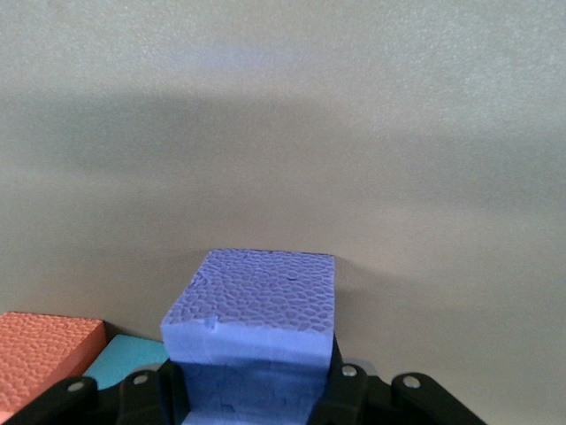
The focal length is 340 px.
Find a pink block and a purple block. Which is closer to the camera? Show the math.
Pink block: at (46, 349), depth ≈ 16.9 cm
Purple block: at (248, 331), depth ≈ 10.5 cm
Depths: 10.5 < 16.9
Closer to the camera: purple block
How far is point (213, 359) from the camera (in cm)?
11.1
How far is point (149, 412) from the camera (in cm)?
8.8
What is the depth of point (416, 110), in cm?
13.6
